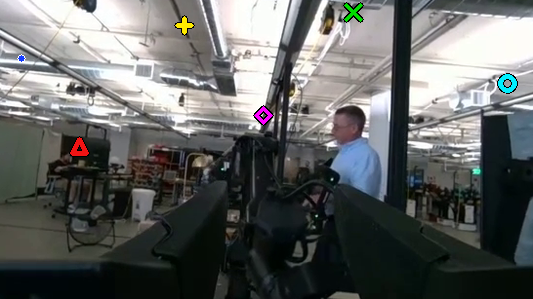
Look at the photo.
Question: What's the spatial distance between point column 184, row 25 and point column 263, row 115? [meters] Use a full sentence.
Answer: The distance separating point column 184, row 25 and point column 263, row 115 is roughly 1.96 metres.

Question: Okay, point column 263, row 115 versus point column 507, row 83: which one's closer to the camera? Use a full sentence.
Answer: Comparing point column 263, row 115 with point column 507, row 83, the nearer to the camera is point column 507, row 83.

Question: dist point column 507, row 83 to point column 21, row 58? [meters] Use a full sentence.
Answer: The real-world distance between point column 507, row 83 and point column 21, row 58 is approximately 6.66 metres.

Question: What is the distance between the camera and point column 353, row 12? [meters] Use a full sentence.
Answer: In this image, the depth of point column 353, row 12 is roughly 3.11 metres.

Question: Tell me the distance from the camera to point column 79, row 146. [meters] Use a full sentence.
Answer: By my estimate, point column 79, row 146 is 4.72 metres from the camera.

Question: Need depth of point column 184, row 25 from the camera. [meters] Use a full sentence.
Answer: Point column 184, row 25 has a depth from the camera of 3.65 metres.

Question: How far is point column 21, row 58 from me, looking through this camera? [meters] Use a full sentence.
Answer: Point column 21, row 58 has a depth from the camera of 4.52 metres.

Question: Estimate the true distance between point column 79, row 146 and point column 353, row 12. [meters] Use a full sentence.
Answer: Measured point to point, point column 79, row 146 and point column 353, row 12 are 4.25 metres apart.

